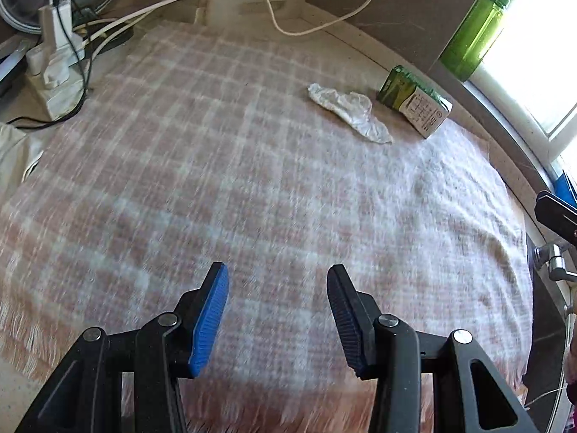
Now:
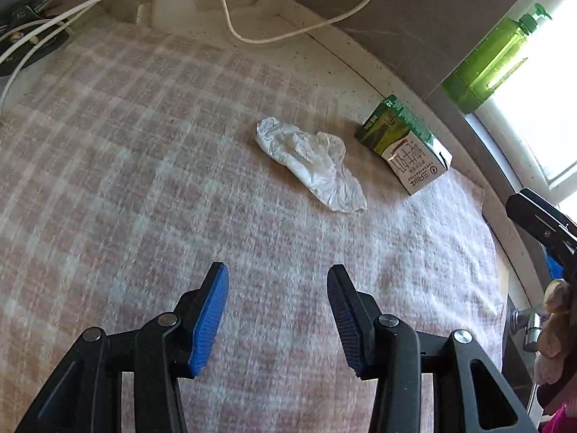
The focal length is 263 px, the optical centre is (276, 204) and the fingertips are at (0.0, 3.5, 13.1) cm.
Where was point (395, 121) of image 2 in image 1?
[404, 82]
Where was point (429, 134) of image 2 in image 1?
[431, 89]
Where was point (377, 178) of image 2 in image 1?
[397, 126]
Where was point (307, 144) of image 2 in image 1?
[344, 99]
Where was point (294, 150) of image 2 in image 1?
[336, 102]
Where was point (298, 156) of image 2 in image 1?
[339, 105]
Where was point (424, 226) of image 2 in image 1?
[440, 157]
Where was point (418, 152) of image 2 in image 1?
[425, 103]
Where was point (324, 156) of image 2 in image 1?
[358, 106]
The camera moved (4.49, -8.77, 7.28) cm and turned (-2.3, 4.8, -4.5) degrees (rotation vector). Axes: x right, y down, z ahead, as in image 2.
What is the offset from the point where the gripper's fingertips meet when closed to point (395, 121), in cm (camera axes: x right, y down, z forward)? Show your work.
Match in image 1: (404, 82)
Lens distortion: too large to triangulate
Depth by eye ≈ 25.7 cm
Right of the camera ≈ 13.0 cm
Down from the camera ≈ -9.1 cm
From the fingertips = (right, down, depth) - fingertips = (13.0, -9.1, 25.7) - (0.0, 3.5, 13.1) = (13.0, -12.6, 12.6) cm
Would closing now pinch that exact spot? no
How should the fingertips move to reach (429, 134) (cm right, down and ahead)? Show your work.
Match in image 1: (431, 89)
Lens distortion: too large to triangulate
Depth by eye ≈ 25.6 cm
Right of the camera ≈ 17.5 cm
Down from the camera ≈ -8.1 cm
From the fingertips = (right, down, depth) - fingertips = (17.5, -8.1, 25.6) - (0.0, 3.5, 13.1) = (17.5, -11.6, 12.5) cm
Would closing now pinch that exact spot? no
